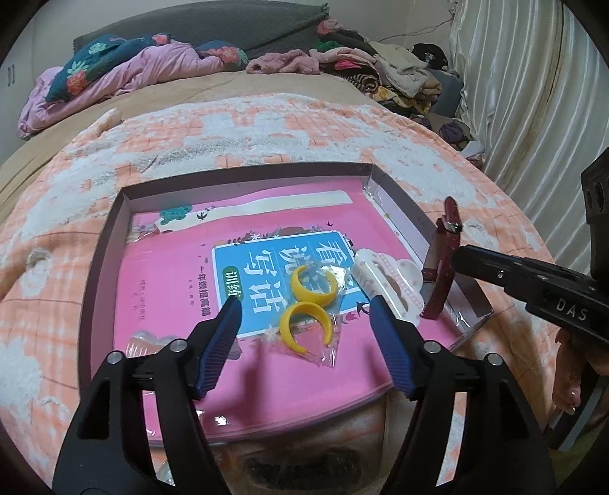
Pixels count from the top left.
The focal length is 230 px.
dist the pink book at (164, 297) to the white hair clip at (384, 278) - 17.1 centimetres.
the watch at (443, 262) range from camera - 17.1 centimetres.
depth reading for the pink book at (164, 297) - 15.7 centimetres.
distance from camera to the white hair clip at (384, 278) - 16.8 centimetres.
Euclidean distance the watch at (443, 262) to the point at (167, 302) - 22.4 centimetres.
